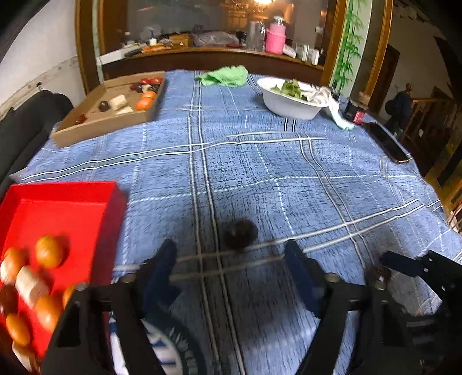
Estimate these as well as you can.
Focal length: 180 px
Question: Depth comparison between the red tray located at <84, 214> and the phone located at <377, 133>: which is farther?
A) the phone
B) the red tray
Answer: A)

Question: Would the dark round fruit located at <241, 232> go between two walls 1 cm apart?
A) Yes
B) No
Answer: B)

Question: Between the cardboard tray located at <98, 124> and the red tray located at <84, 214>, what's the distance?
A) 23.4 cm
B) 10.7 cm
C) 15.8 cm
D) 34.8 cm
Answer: C)

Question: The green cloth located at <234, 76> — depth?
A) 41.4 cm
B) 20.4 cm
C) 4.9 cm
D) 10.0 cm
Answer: A)

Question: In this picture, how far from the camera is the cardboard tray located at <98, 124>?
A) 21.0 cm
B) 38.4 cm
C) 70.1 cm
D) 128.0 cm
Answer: A)

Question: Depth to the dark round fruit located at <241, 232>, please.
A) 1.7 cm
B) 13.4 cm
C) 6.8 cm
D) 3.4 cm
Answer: B)

